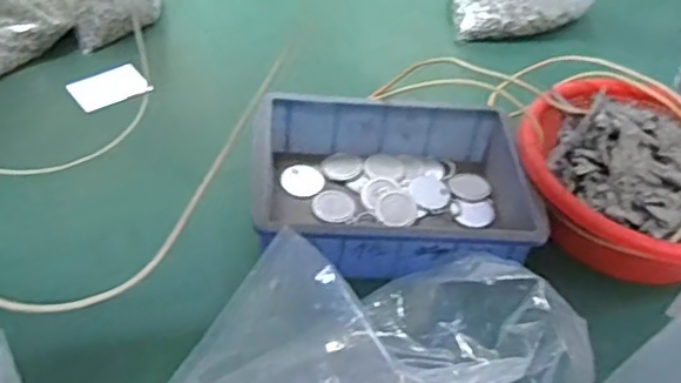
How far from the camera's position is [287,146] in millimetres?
689

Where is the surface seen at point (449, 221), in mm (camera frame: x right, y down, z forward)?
(103, 28, 648)

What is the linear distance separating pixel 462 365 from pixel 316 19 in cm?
55.5

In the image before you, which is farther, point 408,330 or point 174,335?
point 174,335

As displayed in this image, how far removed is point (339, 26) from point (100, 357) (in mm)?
526

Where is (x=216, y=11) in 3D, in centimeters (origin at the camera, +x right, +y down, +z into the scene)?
(-15.7, -22.8, 86.9)

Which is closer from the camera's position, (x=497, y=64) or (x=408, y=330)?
(x=408, y=330)

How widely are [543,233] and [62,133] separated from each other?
477 mm

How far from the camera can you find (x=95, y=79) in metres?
0.751

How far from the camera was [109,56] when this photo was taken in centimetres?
77.7

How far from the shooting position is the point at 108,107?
2.399ft

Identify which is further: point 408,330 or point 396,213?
point 396,213

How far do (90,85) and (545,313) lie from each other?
0.535m

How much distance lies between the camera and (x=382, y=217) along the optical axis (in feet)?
2.097

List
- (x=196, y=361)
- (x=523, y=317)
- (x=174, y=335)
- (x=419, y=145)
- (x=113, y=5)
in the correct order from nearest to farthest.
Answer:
(x=196, y=361), (x=523, y=317), (x=174, y=335), (x=419, y=145), (x=113, y=5)

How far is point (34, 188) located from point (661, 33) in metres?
0.812

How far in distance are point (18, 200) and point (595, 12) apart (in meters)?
0.757

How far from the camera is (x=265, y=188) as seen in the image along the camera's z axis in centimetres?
55.9

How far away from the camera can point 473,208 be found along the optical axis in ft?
2.161

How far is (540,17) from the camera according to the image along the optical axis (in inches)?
35.10

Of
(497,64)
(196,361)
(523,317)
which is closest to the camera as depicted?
(196,361)

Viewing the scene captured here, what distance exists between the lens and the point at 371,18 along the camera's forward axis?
91.1 centimetres

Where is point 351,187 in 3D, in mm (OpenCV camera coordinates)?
(11, -4, 668)
